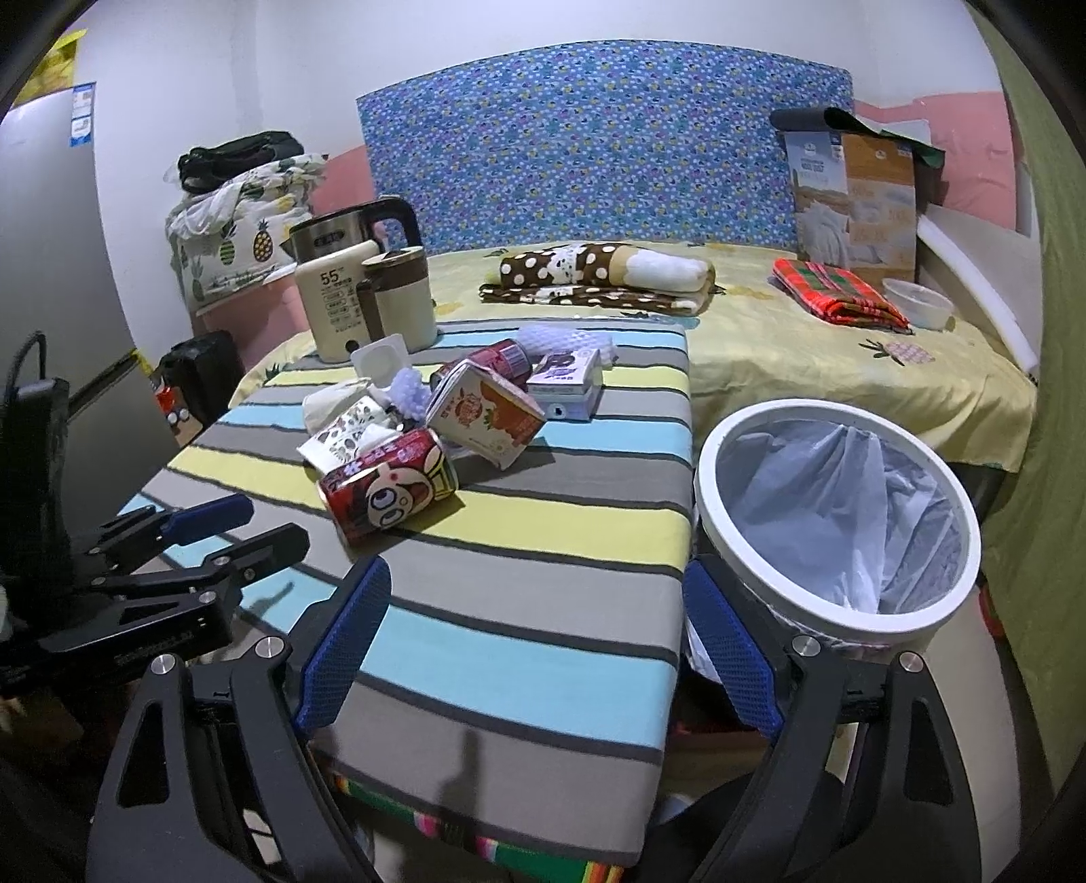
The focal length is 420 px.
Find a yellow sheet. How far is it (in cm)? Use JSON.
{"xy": [815, 361], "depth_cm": 55.7}
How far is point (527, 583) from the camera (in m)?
0.224
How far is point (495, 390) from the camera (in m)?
0.275
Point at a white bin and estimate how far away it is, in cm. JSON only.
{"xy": [838, 517], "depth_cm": 32.2}
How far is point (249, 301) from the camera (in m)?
1.077
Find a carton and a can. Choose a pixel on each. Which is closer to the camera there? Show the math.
Carton: at (484, 414), depth ≈ 28.2 cm
Can: at (386, 489), depth ≈ 24.6 cm
Comparison: 24.6 < 28.2
Closer to the camera: can
